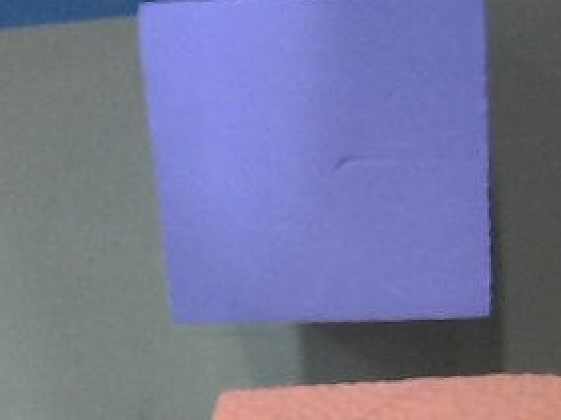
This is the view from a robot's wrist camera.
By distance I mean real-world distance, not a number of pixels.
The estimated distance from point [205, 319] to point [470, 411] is 59 mm.
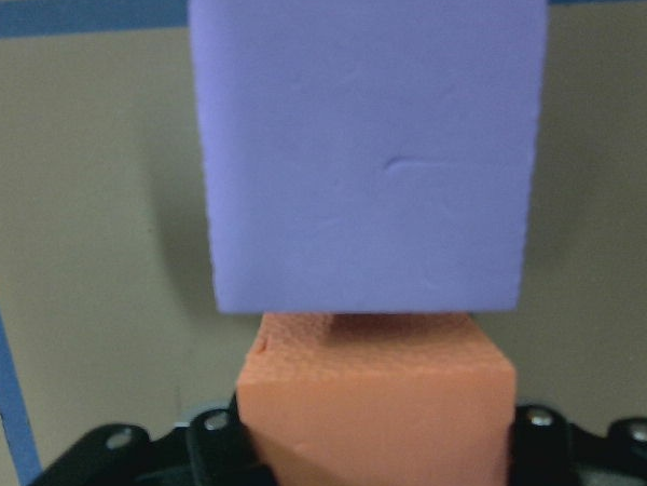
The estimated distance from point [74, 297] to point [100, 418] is 46 mm.
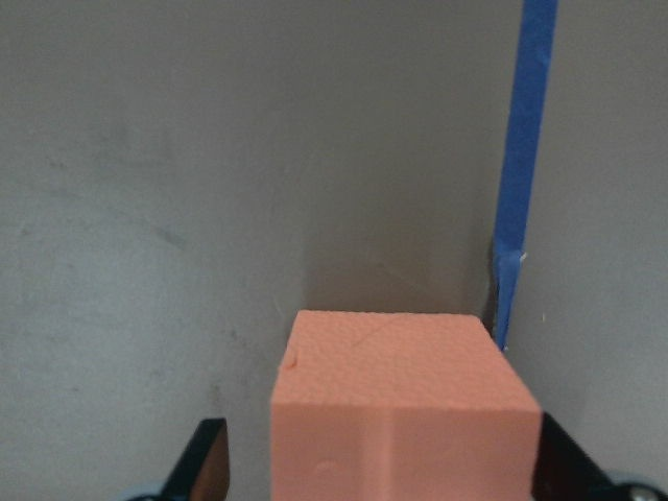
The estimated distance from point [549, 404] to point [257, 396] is 101 mm.
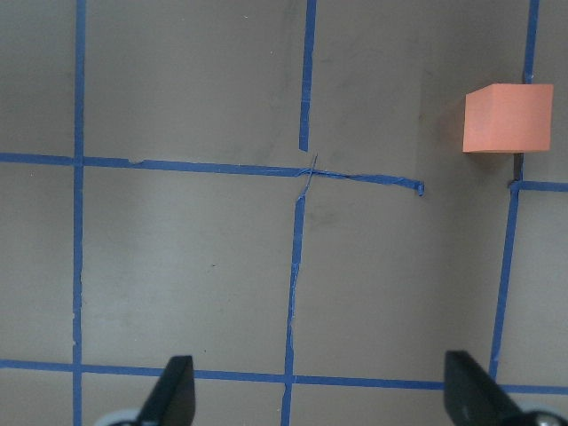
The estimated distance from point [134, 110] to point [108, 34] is 83 mm.
